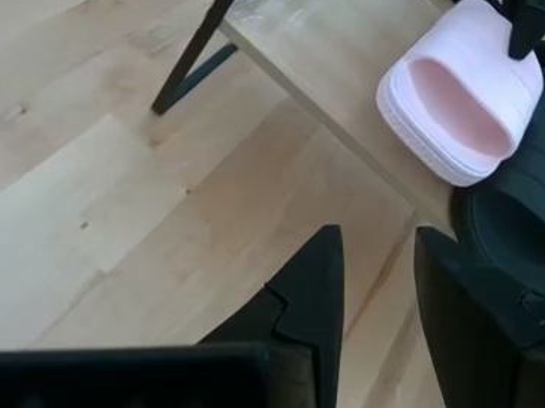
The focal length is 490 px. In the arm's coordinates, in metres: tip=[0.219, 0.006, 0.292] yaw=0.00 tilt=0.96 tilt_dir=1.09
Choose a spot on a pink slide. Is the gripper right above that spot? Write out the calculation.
Pink slide: pixel (458, 93)
Spot straight below the gripper: (111, 349)
Offset right in the image ≈ 0.139 m
Offset up in the image ≈ 0.143 m
Image right, in the arm's axes = (cos(yaw), sin(yaw)) = (cos(0.00), sin(0.00)) = (1.000, 0.000)
Image up, in the arm's axes = (-sin(yaw), cos(yaw)) = (0.000, 1.000)
Move = offset right * image right + offset up * image up = 0.139 * (1.000, 0.000) + 0.143 * (0.000, 1.000) = (0.139, 0.143) m
New position = tip + move = (0.219, 0.006) + (0.139, 0.143) = (0.358, 0.149) m
Distance to move = sqrt(0.139^2 + 0.143^2) = 0.199 m
Lined up (within 0.02 m)? 0.199 >= 0.02, so no
